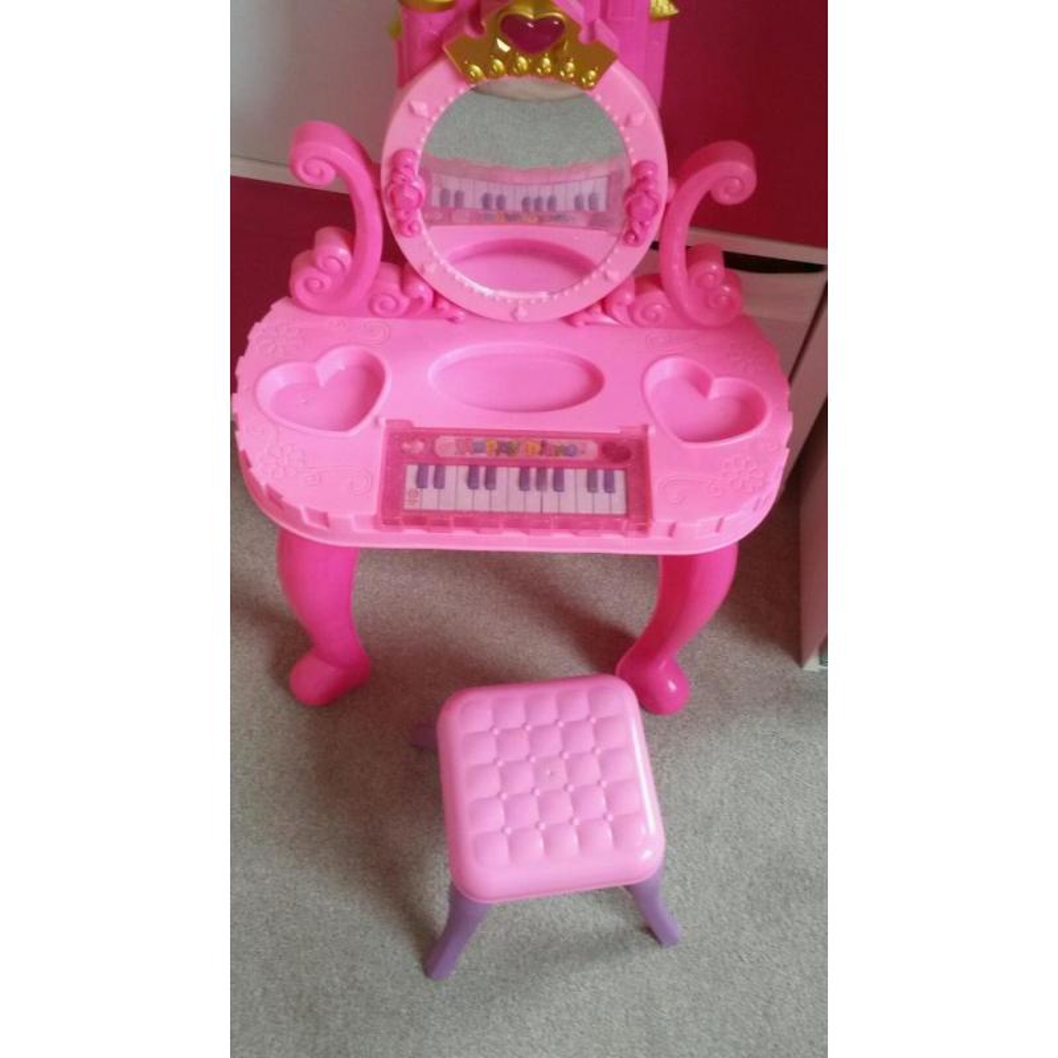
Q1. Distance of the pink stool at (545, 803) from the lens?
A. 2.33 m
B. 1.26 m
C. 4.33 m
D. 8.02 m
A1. B. 1.26 m

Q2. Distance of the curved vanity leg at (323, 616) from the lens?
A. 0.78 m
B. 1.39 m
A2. B. 1.39 m

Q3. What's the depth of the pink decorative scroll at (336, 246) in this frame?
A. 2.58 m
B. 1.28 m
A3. B. 1.28 m

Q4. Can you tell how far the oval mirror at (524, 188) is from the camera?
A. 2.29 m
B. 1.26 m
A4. B. 1.26 m

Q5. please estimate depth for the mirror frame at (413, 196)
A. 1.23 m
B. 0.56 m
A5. A. 1.23 m

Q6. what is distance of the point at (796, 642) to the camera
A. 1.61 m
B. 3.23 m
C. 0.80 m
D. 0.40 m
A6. A. 1.61 m

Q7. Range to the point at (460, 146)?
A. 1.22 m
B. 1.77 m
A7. A. 1.22 m

